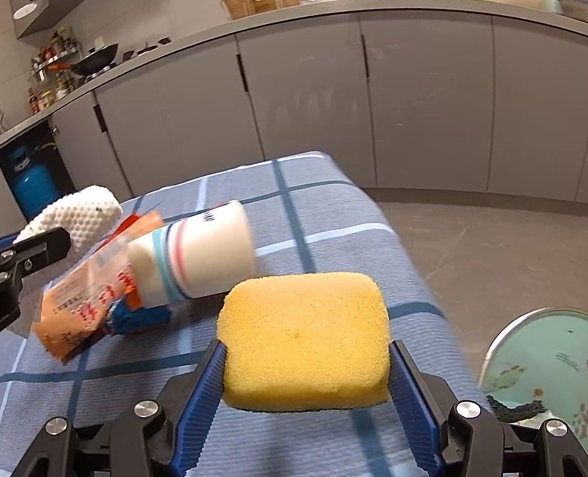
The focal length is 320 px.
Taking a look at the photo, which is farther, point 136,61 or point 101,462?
point 136,61

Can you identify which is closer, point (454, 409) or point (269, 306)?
point (454, 409)

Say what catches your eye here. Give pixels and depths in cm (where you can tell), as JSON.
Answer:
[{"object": "teal basin", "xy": [582, 341]}, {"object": "snack wrapper", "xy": [93, 310], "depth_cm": 23.6}, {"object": "sponge", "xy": [306, 341], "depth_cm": 11.4}, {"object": "worktop", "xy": [41, 394], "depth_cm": 19.4}]

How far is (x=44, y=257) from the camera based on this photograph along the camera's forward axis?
131 millimetres

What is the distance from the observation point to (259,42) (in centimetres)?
96.6

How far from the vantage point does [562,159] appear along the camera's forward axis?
851 mm

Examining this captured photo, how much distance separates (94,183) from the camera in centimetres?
160.1

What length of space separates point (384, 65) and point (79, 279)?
101.2cm

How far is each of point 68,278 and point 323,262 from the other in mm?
224

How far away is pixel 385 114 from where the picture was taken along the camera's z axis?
3.314ft

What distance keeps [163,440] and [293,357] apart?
5.9 cm

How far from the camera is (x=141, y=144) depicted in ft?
4.473

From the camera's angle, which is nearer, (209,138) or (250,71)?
(250,71)

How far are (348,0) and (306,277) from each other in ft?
3.350

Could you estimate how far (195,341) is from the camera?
22.2cm

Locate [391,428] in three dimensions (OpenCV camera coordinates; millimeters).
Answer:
(50, 98, 142)

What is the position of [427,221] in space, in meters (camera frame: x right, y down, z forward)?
(0.477, -0.068, 1.095)

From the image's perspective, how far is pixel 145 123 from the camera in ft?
4.220
